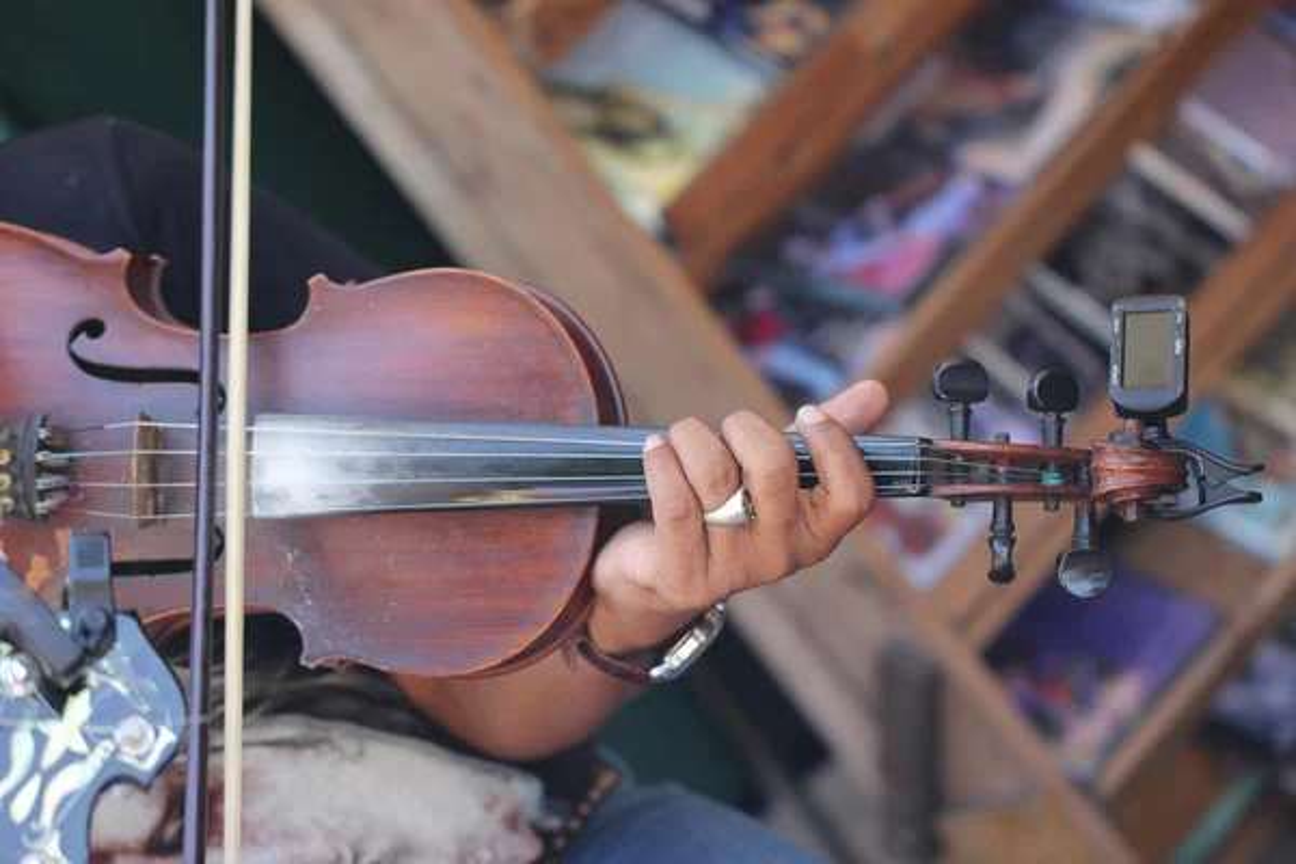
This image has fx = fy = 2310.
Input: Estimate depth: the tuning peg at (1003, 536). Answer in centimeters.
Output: 90.5 cm
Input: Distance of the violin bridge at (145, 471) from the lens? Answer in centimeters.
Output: 96.4 cm
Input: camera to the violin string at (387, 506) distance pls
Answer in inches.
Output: 36.4 in
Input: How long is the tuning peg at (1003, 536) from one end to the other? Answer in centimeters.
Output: 5.9 cm
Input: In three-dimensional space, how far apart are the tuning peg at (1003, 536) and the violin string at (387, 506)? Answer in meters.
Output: 0.244 m
